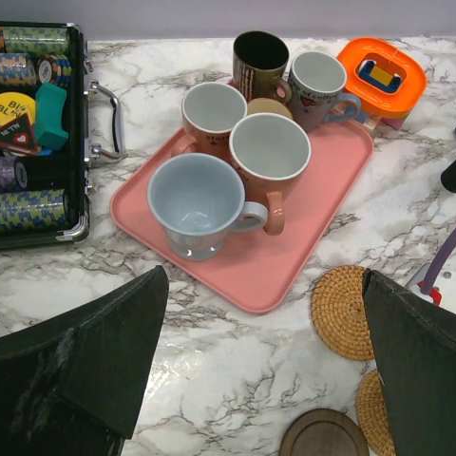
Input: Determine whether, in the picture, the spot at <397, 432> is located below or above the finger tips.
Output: below
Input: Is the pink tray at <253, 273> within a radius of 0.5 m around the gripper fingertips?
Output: yes
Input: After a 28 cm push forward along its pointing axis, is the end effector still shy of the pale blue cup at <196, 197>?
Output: no
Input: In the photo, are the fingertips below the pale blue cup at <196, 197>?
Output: yes
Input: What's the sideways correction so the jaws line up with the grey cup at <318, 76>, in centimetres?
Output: 5.5 cm right
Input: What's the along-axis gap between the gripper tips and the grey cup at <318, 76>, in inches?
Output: 14.3 in
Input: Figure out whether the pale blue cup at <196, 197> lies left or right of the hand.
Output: left
